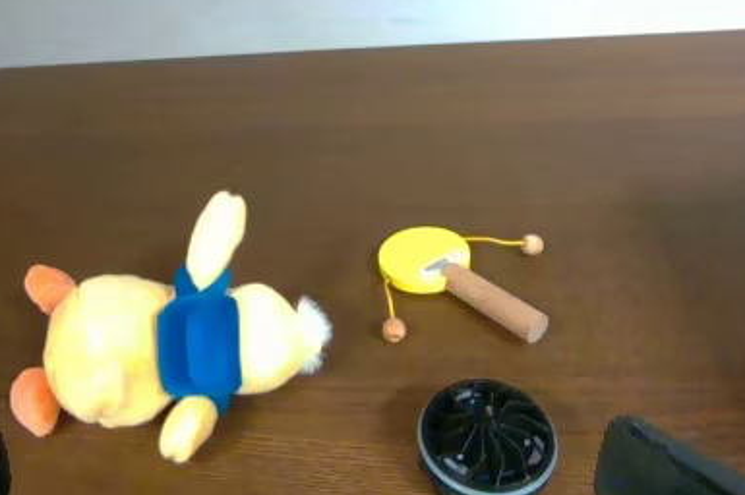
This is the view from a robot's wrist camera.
From the wrist camera, does the yellow disc show up left or right of the gripper? Return JSON. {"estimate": "right"}
How far does the yellow plush duck sit from the gripper fingertips (inches)? Return JSON. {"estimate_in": 6.8}
How far past the fingertips, in the pointing direction, is the yellow disc (inches)? Return JSON. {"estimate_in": 9.4}
